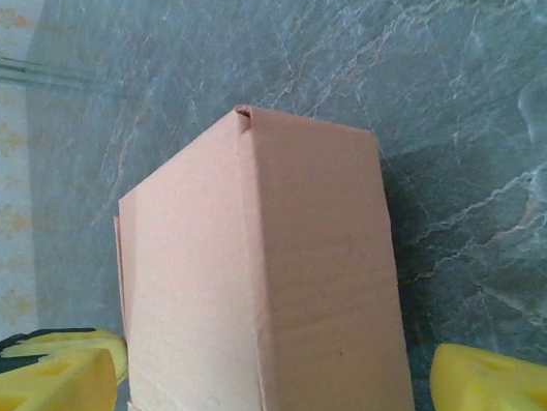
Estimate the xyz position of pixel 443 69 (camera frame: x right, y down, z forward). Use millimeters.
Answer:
(48, -39, 116)

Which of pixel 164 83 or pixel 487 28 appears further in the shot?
pixel 164 83

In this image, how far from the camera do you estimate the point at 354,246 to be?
0.095 metres

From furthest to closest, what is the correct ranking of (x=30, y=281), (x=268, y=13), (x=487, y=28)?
(x=30, y=281), (x=268, y=13), (x=487, y=28)

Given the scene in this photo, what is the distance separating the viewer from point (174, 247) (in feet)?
0.408

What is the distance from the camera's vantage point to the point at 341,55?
0.145 metres

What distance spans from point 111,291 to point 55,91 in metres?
0.300

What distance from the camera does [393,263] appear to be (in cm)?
10.1

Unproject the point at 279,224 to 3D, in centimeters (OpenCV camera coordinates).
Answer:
(0.1, 0.4, 8.5)

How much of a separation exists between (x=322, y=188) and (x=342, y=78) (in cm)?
6.7

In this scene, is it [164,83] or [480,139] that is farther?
[164,83]

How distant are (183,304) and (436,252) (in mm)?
76

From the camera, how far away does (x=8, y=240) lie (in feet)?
2.209

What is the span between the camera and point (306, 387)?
8.2 centimetres

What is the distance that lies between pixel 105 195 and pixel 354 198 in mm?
309

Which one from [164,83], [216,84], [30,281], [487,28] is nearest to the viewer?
[487,28]

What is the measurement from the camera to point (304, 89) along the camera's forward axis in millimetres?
160

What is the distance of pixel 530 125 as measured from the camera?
0.099 metres

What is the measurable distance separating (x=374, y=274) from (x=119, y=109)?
11.34 inches

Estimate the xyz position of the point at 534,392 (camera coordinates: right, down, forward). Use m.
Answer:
(0.046, 0.033, 0.071)

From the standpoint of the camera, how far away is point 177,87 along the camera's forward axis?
24.4 cm

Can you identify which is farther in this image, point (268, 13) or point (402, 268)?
point (268, 13)
